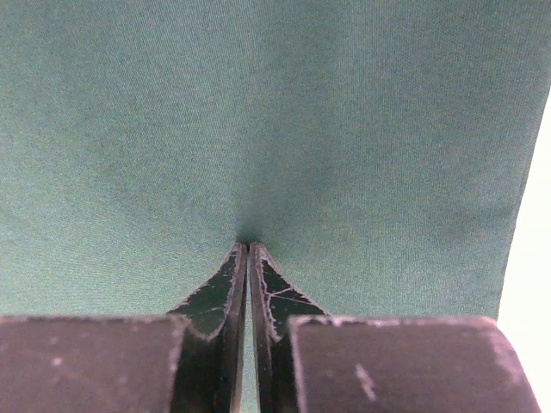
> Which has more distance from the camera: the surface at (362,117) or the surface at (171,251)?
The surface at (171,251).
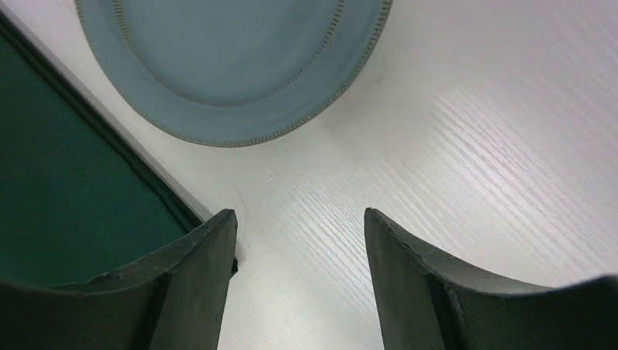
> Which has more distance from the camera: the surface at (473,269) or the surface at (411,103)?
The surface at (411,103).
